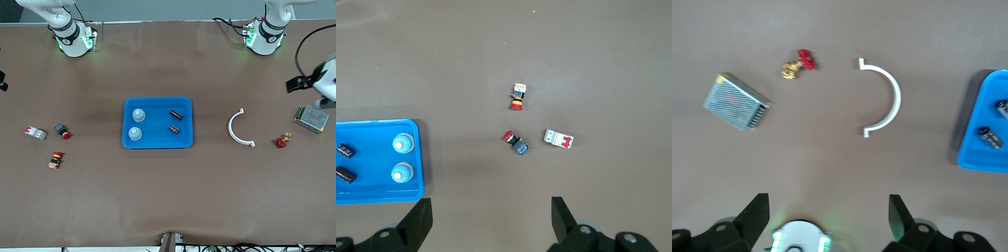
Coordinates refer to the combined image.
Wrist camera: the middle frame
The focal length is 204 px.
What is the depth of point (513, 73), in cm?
62.6
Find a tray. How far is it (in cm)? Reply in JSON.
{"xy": [378, 196], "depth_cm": 65.8}
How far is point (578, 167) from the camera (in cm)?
65.0
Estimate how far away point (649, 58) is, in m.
0.61
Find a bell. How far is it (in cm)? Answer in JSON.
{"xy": [403, 142], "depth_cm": 61.4}
